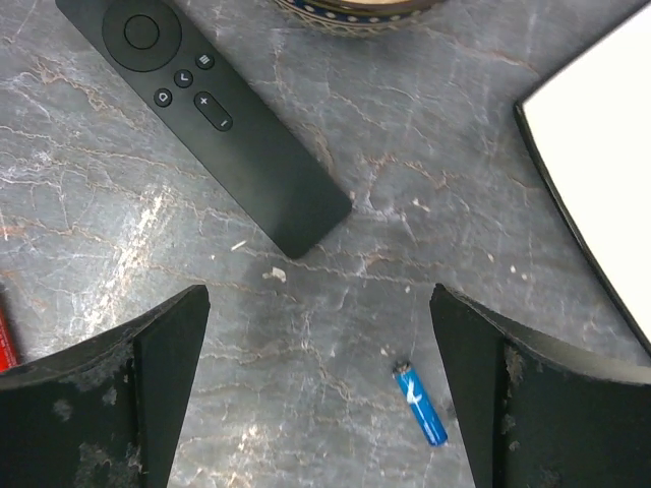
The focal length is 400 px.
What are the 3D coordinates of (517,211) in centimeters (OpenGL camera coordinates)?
(9.7, 1.6, -19.9)

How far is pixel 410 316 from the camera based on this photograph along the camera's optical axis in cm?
19.6

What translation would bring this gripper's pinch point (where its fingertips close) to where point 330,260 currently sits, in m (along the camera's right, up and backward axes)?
(0.005, 0.010, -0.042)

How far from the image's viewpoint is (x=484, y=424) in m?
0.103

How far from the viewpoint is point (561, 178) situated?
181 mm

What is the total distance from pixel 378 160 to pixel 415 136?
0.021m

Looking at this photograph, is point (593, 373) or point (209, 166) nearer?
point (593, 373)

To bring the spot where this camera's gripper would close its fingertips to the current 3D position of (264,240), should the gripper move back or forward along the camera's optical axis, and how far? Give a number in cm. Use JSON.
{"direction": "forward", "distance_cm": 3.8}

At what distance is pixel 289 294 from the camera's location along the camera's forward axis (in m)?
0.190

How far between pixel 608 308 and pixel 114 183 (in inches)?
9.98

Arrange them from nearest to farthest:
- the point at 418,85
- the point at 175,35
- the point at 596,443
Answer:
the point at 596,443, the point at 175,35, the point at 418,85

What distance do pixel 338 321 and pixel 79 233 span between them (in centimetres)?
12.6

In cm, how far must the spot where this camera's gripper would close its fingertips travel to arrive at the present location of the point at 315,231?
3.9

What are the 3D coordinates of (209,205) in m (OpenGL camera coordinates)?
(-0.053, 0.018, -0.184)

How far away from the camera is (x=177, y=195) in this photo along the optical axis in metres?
0.183

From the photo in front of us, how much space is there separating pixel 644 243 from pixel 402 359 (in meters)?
0.131

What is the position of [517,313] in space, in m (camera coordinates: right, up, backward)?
(0.098, -0.035, -0.201)

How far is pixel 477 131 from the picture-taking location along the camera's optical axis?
19.5cm

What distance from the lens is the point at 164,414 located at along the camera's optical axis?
0.109 m

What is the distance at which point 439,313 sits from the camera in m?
0.140

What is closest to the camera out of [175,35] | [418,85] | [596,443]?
[596,443]

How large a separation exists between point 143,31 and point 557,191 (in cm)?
19.6

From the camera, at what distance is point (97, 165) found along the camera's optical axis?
0.586 feet

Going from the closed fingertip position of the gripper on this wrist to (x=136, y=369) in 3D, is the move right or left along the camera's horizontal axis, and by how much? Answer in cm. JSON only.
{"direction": "left", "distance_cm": 4.2}

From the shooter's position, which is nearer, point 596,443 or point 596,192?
point 596,443

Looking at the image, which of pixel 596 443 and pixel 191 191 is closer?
pixel 596 443

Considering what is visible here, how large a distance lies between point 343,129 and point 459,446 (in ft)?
0.556
